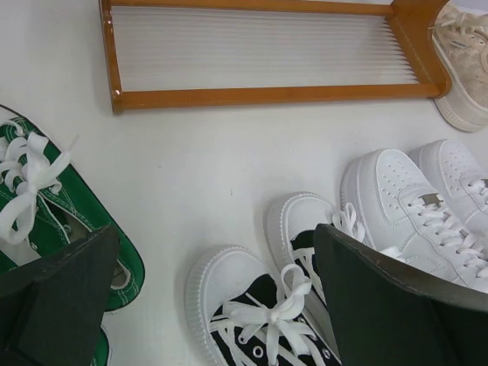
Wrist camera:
how far is the shoe located at (255, 335) off the gripper centerline, left or right in cm?
right by 3.4 centimetres

What is the depth gap between the gripper fingertips and the shoe located at (255, 335), along the approach direction only in cm?
0.7 centimetres

